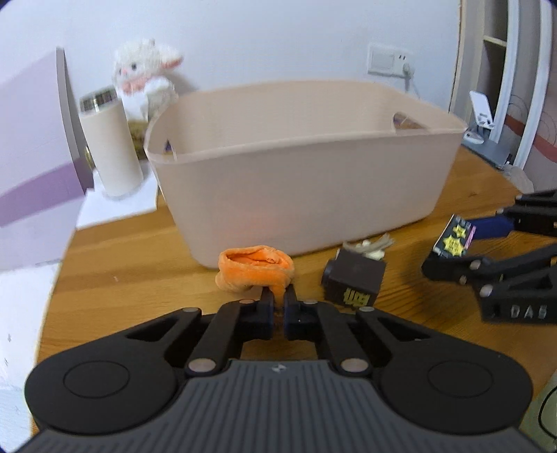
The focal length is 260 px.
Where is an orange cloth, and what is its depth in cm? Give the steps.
Location: (244, 268)
Endpoints: (218, 264), (293, 275)
Size in pixels = √((293 - 218)² + (275 - 264)²) = 76 px
Physical size ≈ 4.5 cm
Distance from the camera = focal length · physical size / size in pixels = 260 · 4.5 / 76 = 15.4 cm
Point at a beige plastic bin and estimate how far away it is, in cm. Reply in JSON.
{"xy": [295, 167], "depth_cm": 16.2}
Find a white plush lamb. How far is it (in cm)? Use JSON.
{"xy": [143, 90], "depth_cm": 40.3}
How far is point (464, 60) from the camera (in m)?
0.610
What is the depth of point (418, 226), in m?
0.267
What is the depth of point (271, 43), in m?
0.518
